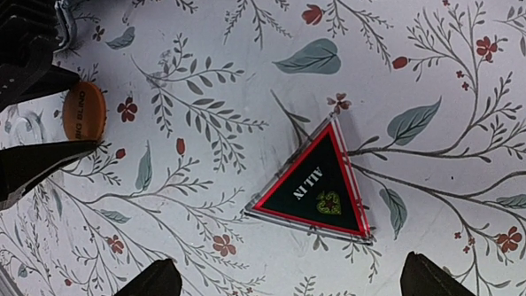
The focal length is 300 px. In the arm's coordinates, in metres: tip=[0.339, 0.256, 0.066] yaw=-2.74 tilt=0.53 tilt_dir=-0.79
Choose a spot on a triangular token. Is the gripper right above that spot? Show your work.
Triangular token: pixel (313, 194)
Going straight down, the gripper lands at: (311, 229)
Gap right in the picture: about 0.002 m
Gap up in the picture: about 0.019 m
Picture right, in the arm's axes = (cos(yaw), sin(yaw)) = (cos(-2.74), sin(-2.74)) = (-0.920, -0.391)
Picture up, in the arm's axes = (-sin(yaw), cos(yaw)) = (0.391, -0.920)
Move = gap right * picture right + gap up * picture up = 0.002 * (-0.920, -0.391) + 0.019 * (0.391, -0.920) = (0.006, -0.018) m
New position = tip + move = (0.339, 0.256) + (0.006, -0.018) = (0.345, 0.238) m
Distance to move = sqrt(0.006^2 + (-0.018)^2) = 0.019 m
Lined up (within 0.02 m)? 0.019 < 0.02, so yes
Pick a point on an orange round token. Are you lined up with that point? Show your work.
Orange round token: pixel (85, 105)
Going straight down, the gripper lands at: (311, 229)
Gap right in the picture: about -0.155 m
Gap up in the picture: about 0.072 m
Picture right, in the arm's axes = (cos(yaw), sin(yaw)) = (cos(-2.74), sin(-2.74)) = (-0.920, -0.391)
Picture up, in the arm's axes = (-sin(yaw), cos(yaw)) = (0.391, -0.920)
Move = gap right * picture right + gap up * picture up = -0.155 * (-0.920, -0.391) + 0.072 * (0.391, -0.920) = (0.171, -0.006) m
New position = tip + move = (0.339, 0.256) + (0.171, -0.006) = (0.510, 0.250) m
Distance to move = sqrt(0.171^2 + (-0.006)^2) = 0.171 m
Lined up (within 0.02 m)? 0.171 >= 0.02, so no
